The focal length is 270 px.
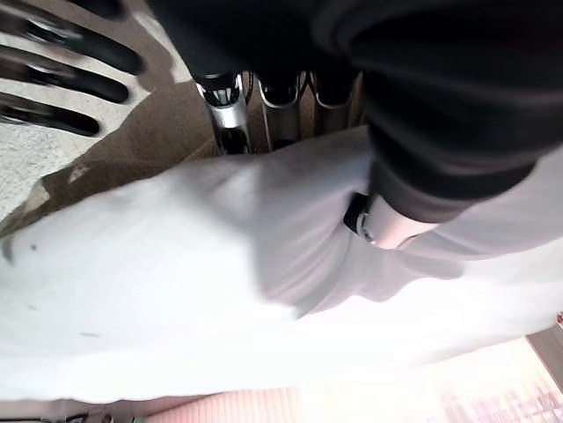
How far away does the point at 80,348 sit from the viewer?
104 millimetres

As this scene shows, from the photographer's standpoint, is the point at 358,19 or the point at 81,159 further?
the point at 81,159

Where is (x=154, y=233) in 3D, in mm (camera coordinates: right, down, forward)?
(-42, 2, 87)

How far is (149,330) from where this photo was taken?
101 mm

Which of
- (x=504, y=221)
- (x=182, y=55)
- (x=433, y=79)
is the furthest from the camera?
(x=504, y=221)

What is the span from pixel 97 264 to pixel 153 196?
29 millimetres

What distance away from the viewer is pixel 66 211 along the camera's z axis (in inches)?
3.49

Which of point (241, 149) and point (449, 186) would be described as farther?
point (241, 149)

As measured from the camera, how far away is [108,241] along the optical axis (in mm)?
86

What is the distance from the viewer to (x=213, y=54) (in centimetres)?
6.6

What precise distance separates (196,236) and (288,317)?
0.052m

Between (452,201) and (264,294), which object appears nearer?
(452,201)

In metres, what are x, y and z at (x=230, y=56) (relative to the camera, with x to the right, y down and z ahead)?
(-0.014, -0.041, 0.066)

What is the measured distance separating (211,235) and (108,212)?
0.109 feet

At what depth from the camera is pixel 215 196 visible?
0.084 meters

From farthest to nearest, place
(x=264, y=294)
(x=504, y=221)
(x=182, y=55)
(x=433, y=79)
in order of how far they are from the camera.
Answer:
(x=504, y=221)
(x=264, y=294)
(x=182, y=55)
(x=433, y=79)

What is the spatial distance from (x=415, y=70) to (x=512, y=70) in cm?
1.5

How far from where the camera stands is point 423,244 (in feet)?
0.471

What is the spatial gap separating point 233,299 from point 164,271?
0.025 m

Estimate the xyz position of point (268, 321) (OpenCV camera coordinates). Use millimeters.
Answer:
(-8, 38, 113)

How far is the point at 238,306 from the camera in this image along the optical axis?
0.101m

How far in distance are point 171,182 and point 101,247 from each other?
0.098 feet

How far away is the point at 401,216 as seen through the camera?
77 millimetres
